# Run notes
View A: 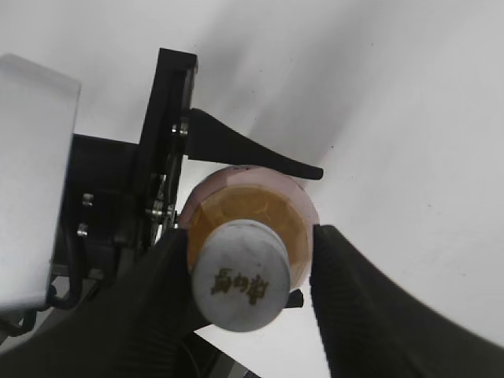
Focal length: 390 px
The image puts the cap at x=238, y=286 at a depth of 115 millimetres.
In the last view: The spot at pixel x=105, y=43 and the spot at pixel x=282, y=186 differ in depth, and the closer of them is the spot at pixel x=282, y=186.
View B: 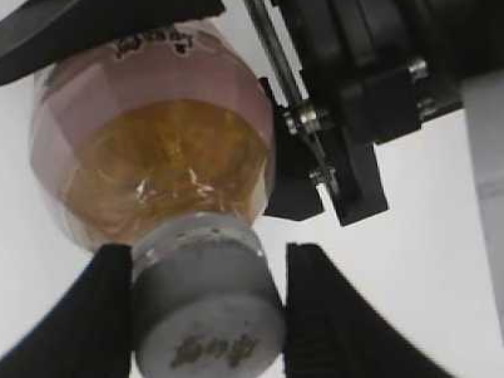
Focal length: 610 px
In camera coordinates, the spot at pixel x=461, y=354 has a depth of 549 millimetres.
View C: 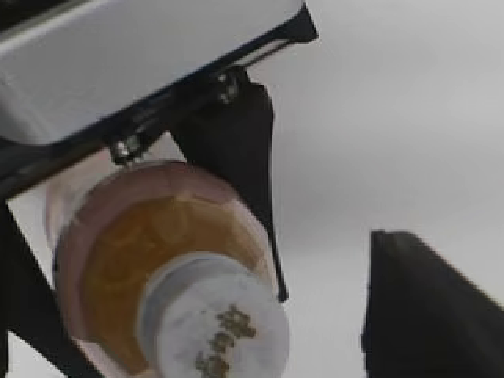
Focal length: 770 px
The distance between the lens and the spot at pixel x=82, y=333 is 207 millimetres.
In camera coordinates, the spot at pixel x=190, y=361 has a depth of 162 millimetres.
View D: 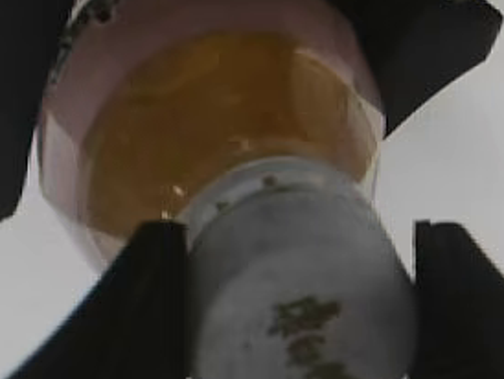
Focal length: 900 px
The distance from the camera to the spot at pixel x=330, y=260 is 108 millimetres.
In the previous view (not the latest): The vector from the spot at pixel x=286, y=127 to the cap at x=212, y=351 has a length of 235 millimetres.
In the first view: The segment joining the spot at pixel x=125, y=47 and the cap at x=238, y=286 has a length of 269 millimetres.
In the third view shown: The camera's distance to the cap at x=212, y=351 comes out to 162 millimetres.
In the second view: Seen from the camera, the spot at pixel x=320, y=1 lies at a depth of 144 millimetres.
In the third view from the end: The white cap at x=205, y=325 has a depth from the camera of 110 millimetres.
